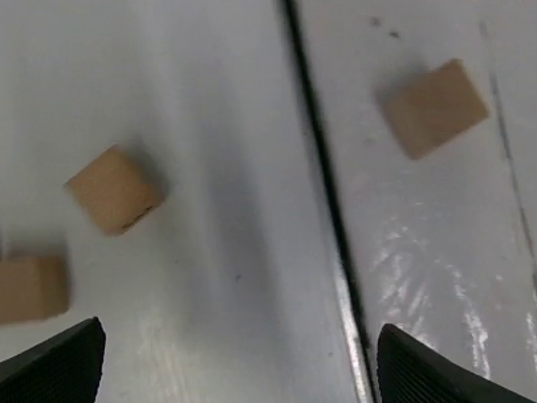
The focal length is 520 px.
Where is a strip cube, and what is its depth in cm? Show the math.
Location: (434, 108)
Edges: (392, 129), (472, 83)
Size in the image = sqrt((472 - 392)^2 + (129 - 83)^2) = 92 px
Real size: about 4.1 cm
Depth = focal length * real size / size in the image = 520 * 4.1 / 92 = 23.2 cm
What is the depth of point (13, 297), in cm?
23.6
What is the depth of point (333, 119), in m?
0.259
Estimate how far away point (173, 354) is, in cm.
26.8
